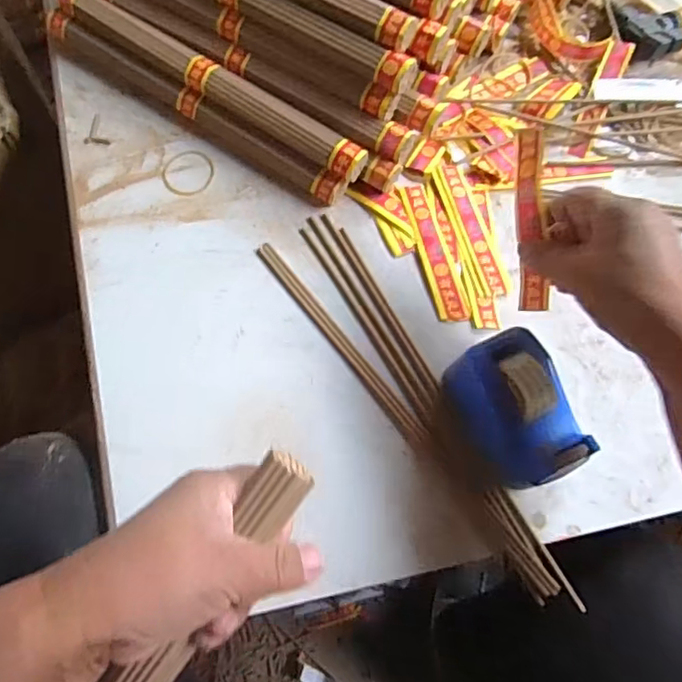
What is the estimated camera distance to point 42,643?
207 millimetres

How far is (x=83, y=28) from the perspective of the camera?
1.573 feet

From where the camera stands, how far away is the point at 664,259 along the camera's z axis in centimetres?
32.3

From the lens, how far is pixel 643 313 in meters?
0.32

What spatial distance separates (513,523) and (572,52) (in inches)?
16.21

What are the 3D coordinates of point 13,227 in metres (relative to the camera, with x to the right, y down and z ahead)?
(-0.454, -0.156, 0.725)

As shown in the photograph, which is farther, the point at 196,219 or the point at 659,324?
the point at 196,219

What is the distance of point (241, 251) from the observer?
1.493 ft

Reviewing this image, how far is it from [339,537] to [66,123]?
423 millimetres

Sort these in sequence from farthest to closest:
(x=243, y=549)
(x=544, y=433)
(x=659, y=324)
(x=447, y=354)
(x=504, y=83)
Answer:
(x=504, y=83) > (x=447, y=354) > (x=544, y=433) > (x=659, y=324) > (x=243, y=549)

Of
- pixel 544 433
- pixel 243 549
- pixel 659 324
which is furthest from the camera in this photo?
pixel 544 433

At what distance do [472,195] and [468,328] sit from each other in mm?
116

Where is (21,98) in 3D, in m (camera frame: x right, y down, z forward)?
(-0.429, -0.324, 0.701)

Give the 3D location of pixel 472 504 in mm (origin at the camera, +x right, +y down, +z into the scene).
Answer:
(88, 114, 408)

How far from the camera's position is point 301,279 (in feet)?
1.48

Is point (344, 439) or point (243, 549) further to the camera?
point (344, 439)

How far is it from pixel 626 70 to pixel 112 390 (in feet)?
1.72

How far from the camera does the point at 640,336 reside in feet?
1.06

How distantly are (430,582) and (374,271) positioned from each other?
478mm

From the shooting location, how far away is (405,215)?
473 mm

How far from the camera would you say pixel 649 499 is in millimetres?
421

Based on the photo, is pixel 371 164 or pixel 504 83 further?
pixel 504 83

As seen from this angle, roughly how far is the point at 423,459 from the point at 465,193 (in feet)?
0.73
